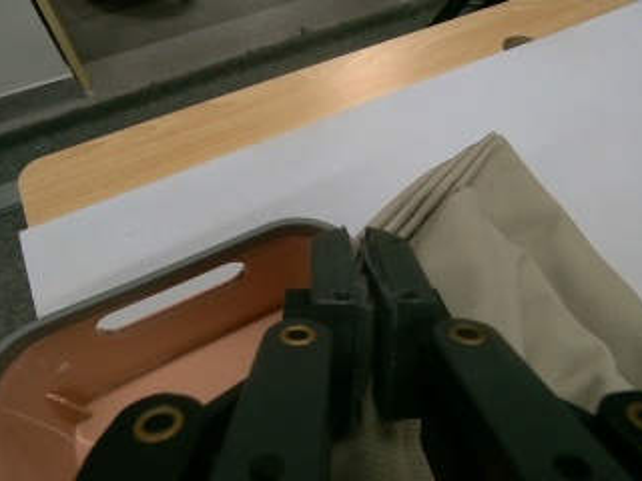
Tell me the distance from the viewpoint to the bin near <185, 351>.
About 279 millimetres.
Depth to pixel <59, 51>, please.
1165 millimetres from the camera.
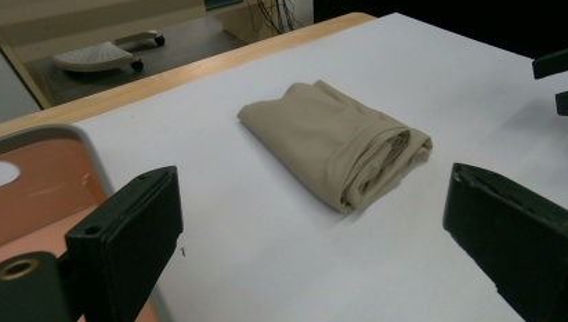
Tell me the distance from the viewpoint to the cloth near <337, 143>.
About 282 millimetres.
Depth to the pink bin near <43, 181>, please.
239 millimetres from the camera.
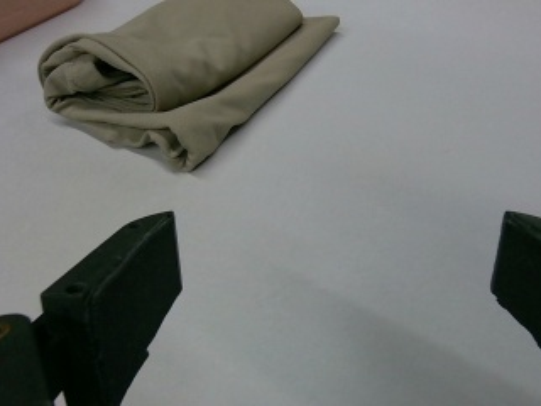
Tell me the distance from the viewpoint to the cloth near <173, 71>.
About 213 millimetres.
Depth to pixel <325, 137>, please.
213 millimetres from the camera.
